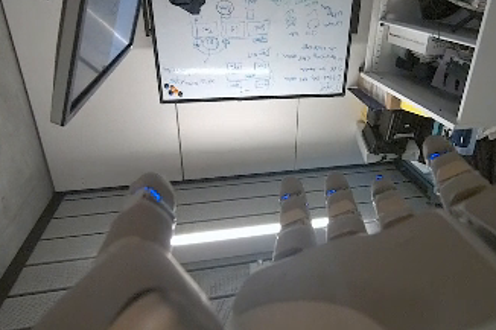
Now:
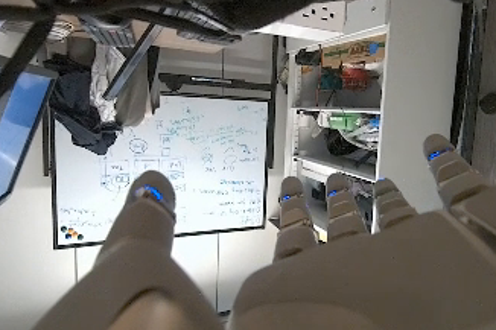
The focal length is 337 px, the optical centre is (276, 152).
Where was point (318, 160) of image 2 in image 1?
[409, 24]
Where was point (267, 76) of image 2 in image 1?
out of view
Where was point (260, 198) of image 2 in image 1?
[342, 66]
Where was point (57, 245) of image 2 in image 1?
[162, 100]
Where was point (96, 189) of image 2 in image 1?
[190, 50]
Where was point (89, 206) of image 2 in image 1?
[185, 66]
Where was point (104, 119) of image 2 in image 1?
out of view
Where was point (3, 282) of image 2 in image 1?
[124, 128]
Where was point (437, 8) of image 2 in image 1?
out of view
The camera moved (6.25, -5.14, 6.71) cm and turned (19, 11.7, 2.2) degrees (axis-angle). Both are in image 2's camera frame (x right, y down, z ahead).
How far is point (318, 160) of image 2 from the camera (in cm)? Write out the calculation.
In image 1: (409, 24)
Lens distortion: small, but non-square pixels can throw off triangulation
Estimated depth ≈ 220.1 cm
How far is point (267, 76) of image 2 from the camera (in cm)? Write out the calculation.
In image 1: out of view, so can't triangulate
Estimated depth ≈ 224.8 cm
